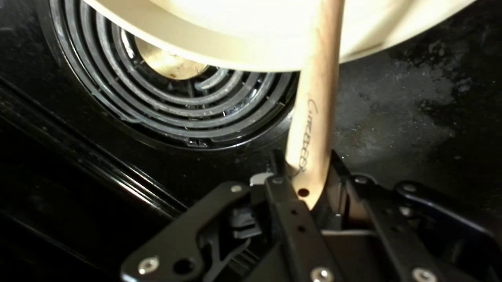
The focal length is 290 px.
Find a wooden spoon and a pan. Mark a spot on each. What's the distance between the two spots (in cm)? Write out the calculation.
Wooden spoon: at (315, 117), depth ≈ 14.3 cm
Pan: at (235, 55), depth ≈ 16.8 cm
Difference in the image plane ≈ 5.7 cm
Depth difference = 16.8 - 14.3 = 2.5 cm
Distance = √(difference in the image plane² + depth difference²) = √(5.7² + 2.5²) = 6.2 cm
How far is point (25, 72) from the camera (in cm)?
26.7
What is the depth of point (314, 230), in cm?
8.8
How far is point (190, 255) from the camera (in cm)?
8.5
